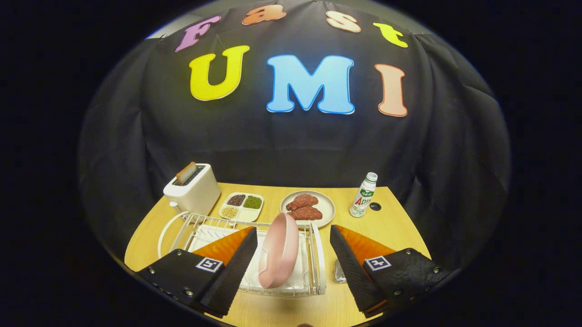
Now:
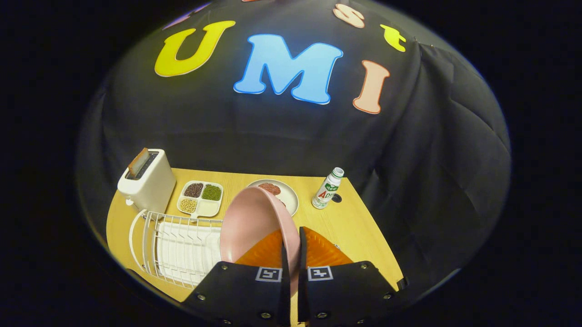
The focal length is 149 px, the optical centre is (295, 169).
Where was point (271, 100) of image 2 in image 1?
[301, 116]
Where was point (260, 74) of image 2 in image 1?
[287, 93]
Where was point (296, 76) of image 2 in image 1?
[319, 91]
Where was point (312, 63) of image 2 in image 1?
[329, 77]
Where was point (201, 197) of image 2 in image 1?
[242, 206]
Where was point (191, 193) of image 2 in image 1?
[234, 202]
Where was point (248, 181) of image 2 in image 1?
[288, 193]
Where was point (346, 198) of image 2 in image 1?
[386, 206]
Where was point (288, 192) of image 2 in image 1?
[326, 202]
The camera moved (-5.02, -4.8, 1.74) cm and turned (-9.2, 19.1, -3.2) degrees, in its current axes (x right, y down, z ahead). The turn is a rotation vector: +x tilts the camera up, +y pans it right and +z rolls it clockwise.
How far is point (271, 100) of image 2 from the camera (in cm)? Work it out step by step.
In image 1: (301, 116)
Lens distortion: too large to triangulate
Estimated depth: about 47.9 cm
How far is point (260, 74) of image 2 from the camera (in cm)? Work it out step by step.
In image 1: (287, 93)
Lens distortion: too large to triangulate
Estimated depth: about 40.1 cm
